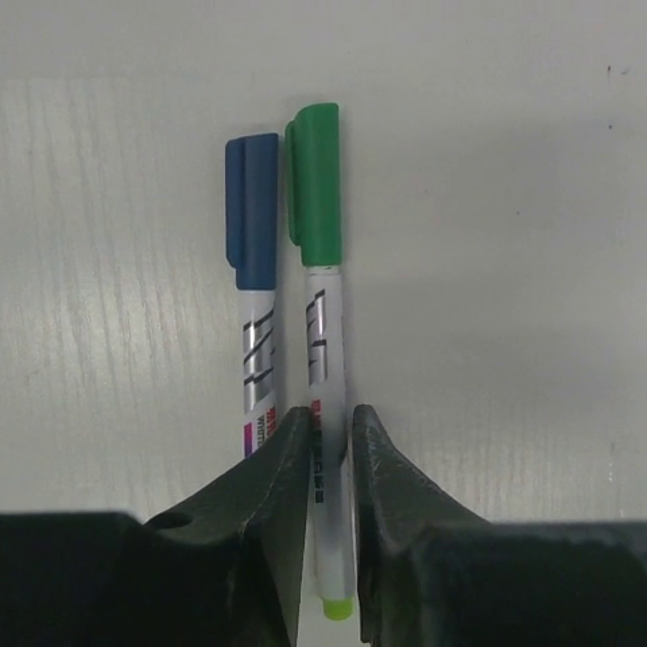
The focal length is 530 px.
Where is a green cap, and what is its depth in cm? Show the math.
Pixel: (314, 131)
Edge pixels: (311, 106), (315, 266)
Size in the image = √((315 - 311)² + (266 - 106)²) = 160 px
True size ≈ 4.0 cm
Depth = focal length × true size / size in the image = 530 × 4.0 / 160 = 13.2 cm
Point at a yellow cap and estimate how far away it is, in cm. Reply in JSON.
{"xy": [337, 609], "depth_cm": 15.1}
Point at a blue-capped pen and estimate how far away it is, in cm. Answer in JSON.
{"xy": [251, 155], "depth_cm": 13.2}
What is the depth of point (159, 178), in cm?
14.0
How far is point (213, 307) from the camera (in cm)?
14.5
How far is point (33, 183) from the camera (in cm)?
13.7
